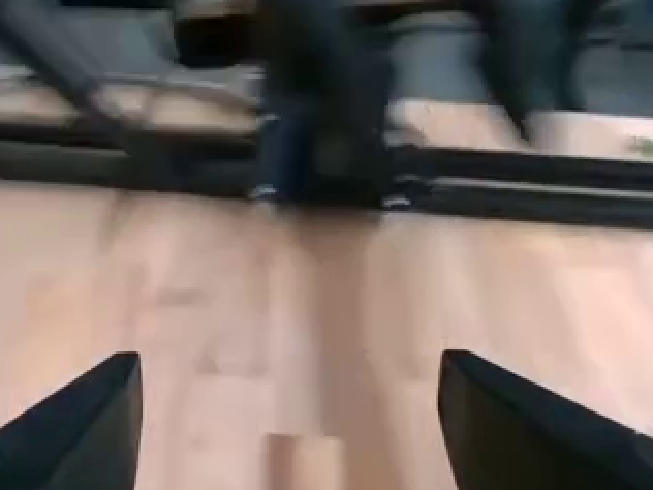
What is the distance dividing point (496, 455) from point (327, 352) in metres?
0.37

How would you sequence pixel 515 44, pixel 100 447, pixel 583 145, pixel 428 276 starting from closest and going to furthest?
pixel 100 447, pixel 515 44, pixel 428 276, pixel 583 145

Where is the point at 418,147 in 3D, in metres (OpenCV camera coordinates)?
(0.078, -0.084, 0.605)

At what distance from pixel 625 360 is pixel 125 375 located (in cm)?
45.9

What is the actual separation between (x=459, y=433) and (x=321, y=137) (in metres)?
0.46

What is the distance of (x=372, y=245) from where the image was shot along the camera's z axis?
1.771ft

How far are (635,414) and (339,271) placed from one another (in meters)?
0.21

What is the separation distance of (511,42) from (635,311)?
12.65 inches

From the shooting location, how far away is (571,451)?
0.07m

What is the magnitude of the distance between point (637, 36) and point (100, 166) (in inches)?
119.64

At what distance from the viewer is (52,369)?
40.8 centimetres

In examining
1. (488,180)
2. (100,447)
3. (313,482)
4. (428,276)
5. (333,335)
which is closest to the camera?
(100,447)

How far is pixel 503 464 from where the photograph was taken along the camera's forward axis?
0.289 ft

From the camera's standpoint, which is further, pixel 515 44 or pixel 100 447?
pixel 515 44

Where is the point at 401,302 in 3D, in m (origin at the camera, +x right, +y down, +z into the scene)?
(0.053, 0.042, 0.497)

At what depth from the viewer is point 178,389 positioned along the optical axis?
0.41m

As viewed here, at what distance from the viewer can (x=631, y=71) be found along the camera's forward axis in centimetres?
285.9

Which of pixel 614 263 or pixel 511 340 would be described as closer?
pixel 511 340

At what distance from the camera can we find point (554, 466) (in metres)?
0.08

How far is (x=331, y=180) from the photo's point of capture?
0.56 m

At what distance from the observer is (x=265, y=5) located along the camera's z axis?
24.7 cm

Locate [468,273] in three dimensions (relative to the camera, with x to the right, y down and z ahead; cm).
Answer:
(10.5, 2.2, 53.0)

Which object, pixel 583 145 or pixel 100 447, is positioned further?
pixel 583 145
